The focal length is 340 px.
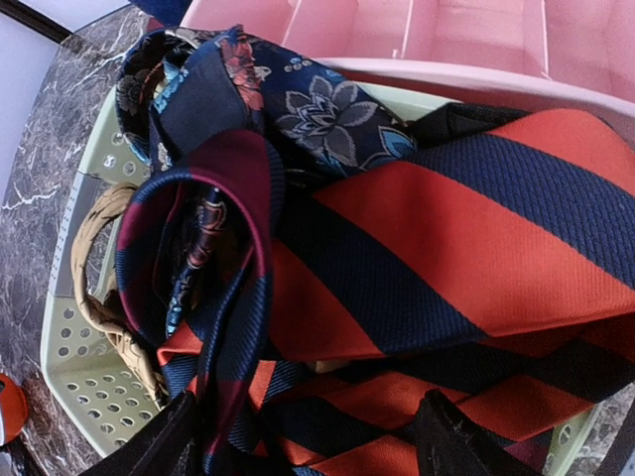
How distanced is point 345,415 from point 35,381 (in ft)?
1.51

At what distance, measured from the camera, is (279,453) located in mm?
105

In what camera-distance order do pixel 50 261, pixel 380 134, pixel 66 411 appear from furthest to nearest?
pixel 50 261 > pixel 66 411 > pixel 380 134

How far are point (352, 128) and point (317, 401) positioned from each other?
0.317ft

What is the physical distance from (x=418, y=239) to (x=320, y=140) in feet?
0.16

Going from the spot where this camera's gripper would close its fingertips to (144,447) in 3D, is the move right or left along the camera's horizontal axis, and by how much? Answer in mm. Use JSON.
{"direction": "left", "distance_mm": 38}

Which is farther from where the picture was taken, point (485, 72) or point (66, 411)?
point (66, 411)

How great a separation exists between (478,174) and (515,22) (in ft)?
0.59

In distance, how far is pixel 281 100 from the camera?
0.11m

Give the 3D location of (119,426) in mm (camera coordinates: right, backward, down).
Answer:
(-115, -164, 115)

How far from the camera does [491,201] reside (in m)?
0.07

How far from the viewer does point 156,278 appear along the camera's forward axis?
117 mm

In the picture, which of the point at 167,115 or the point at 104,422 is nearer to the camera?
the point at 167,115

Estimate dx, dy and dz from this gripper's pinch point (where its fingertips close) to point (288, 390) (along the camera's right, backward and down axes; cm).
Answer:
(-0.8, -2.9, 0.7)

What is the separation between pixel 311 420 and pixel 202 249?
0.233ft

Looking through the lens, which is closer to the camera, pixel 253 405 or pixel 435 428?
pixel 435 428

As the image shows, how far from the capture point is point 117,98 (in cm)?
12.8

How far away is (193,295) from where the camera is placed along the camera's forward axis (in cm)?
11.0

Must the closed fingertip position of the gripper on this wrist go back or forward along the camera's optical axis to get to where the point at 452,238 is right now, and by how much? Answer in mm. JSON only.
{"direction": "back", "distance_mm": 23}

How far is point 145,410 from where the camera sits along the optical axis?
18.9cm

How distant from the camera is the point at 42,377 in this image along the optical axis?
320mm

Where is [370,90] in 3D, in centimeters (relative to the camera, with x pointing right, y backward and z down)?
(2.1, -10.6, -5.0)

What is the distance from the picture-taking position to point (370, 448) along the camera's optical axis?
4.00 inches

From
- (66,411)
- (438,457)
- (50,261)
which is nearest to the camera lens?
(438,457)

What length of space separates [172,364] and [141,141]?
0.10m

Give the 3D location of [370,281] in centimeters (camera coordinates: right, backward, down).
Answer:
(1.6, -8.5, 1.1)

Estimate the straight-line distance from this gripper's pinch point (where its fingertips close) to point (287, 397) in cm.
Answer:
2.9
